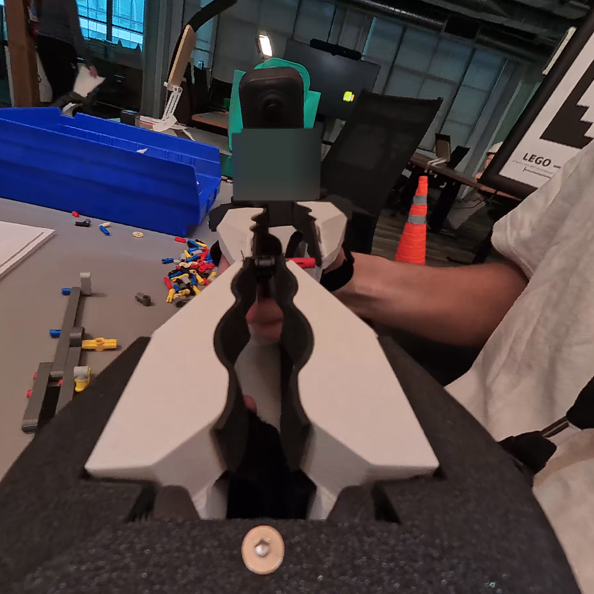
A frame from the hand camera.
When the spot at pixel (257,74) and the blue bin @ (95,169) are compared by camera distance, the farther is the blue bin @ (95,169).
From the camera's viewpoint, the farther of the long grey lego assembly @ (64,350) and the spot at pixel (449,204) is the spot at pixel (449,204).
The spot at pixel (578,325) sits 24.0 cm from the camera.
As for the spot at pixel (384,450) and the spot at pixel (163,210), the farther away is the spot at pixel (163,210).
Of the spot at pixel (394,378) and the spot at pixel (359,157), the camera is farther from the spot at pixel (359,157).
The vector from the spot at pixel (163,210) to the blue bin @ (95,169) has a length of 9.3 cm.
